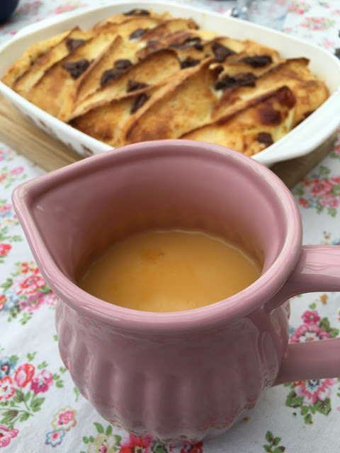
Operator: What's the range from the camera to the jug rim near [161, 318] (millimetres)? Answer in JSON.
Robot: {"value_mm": 267}
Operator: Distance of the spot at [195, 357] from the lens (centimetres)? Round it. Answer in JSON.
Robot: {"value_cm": 29}
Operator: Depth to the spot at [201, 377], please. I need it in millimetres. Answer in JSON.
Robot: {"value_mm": 294}
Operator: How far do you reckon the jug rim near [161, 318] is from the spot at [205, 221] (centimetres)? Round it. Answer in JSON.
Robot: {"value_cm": 9}
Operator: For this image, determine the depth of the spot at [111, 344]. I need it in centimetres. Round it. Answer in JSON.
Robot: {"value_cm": 29}
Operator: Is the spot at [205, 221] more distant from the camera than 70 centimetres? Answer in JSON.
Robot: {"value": false}
